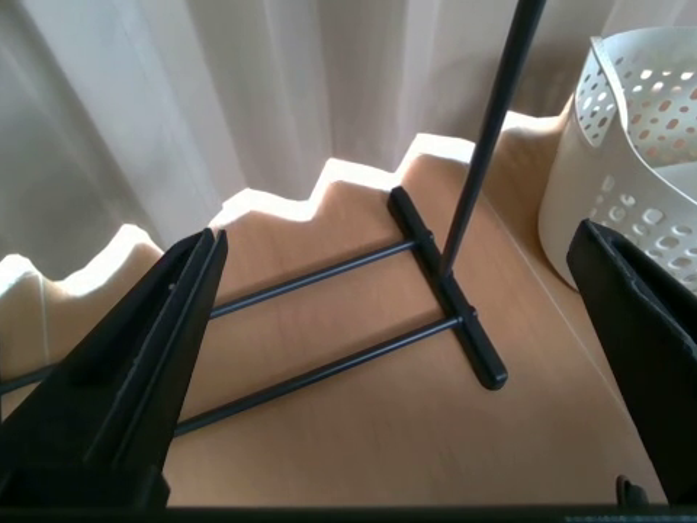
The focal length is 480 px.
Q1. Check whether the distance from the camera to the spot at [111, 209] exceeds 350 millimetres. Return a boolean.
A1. True

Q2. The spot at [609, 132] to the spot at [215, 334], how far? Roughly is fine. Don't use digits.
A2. Six hundred forty-five millimetres

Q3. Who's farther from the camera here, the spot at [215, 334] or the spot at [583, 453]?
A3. The spot at [215, 334]

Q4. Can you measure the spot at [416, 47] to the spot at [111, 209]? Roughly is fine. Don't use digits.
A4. Five hundred fifty-three millimetres

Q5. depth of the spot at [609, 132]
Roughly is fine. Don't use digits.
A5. Five hundred sixty-three millimetres

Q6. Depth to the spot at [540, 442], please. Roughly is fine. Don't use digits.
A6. Seven hundred one millimetres

